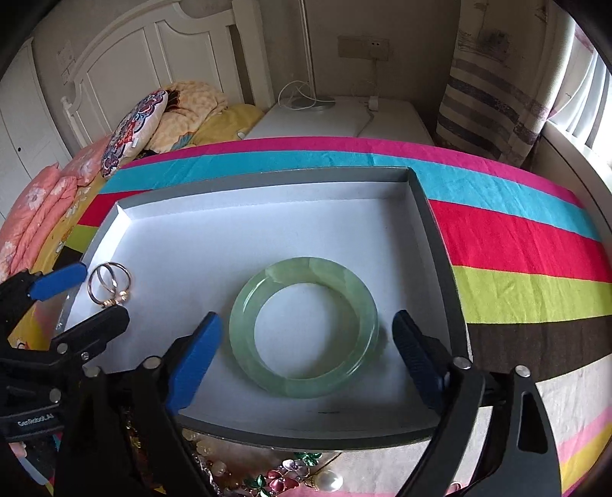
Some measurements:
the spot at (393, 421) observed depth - 9.3 cm.
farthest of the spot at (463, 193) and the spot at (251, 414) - The spot at (463, 193).
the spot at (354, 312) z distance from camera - 13.0 cm.
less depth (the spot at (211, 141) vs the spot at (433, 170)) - The spot at (433, 170).
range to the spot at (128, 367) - 11.8 cm.
